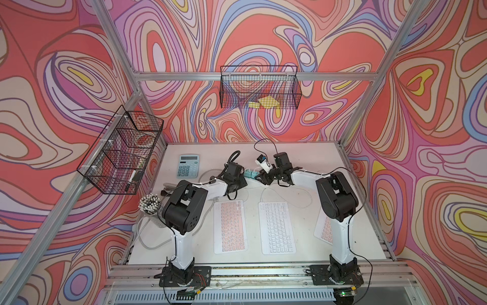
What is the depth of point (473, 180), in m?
0.543
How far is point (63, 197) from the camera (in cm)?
56.3
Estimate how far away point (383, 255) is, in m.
0.805
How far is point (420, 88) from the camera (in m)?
0.707
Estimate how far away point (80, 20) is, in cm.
63.3
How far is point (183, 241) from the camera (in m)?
0.559
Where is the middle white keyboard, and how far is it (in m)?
(277, 232), 0.864 m
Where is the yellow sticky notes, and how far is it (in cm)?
(268, 101), 92.6 cm
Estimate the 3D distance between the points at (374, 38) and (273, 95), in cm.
49.6
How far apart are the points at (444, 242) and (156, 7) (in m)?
1.347
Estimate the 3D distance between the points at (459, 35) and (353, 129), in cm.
60.4
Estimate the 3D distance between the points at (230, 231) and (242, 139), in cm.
62.1
